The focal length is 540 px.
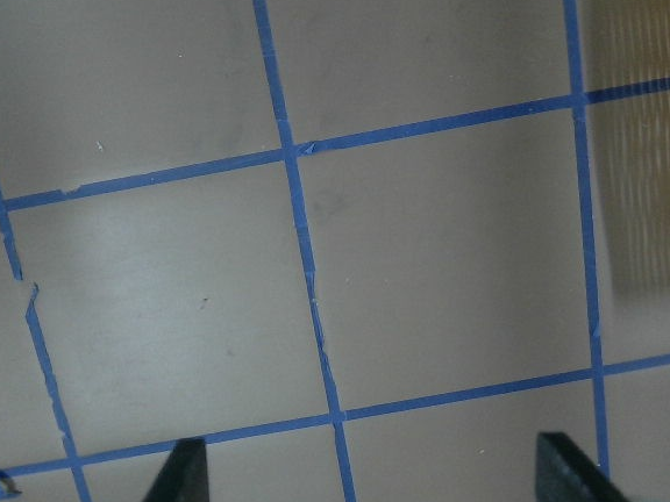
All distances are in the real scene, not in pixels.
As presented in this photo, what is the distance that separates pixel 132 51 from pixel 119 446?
0.344 m

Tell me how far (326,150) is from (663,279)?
0.313 meters

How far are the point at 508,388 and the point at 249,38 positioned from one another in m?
0.373

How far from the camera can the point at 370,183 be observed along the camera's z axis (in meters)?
0.447

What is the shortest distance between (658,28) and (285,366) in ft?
1.351

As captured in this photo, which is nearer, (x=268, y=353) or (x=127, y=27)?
(x=127, y=27)

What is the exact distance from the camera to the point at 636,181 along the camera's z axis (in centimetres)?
45.3

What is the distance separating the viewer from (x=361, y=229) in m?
0.455

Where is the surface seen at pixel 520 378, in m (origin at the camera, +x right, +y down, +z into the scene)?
(0.167, 0.115, 0.488)

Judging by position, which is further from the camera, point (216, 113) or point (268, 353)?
point (268, 353)

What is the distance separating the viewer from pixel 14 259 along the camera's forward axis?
1.474 feet

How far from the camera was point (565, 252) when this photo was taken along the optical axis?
1.523 feet

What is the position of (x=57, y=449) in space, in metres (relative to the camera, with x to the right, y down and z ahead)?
(-0.253, 0.181, 0.487)

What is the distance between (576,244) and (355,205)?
0.192 meters

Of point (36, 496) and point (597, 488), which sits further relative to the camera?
point (36, 496)

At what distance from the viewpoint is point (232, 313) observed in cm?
46.6

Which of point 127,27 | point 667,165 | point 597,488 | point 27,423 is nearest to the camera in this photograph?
point 597,488

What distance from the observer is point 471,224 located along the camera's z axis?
0.457 metres

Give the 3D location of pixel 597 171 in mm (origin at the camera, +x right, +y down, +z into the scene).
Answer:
(217, -66, 450)

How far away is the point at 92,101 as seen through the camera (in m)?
0.426

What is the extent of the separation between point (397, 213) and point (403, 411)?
18.3cm

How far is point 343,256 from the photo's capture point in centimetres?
45.9

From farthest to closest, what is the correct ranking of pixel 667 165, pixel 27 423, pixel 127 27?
pixel 27 423, pixel 667 165, pixel 127 27
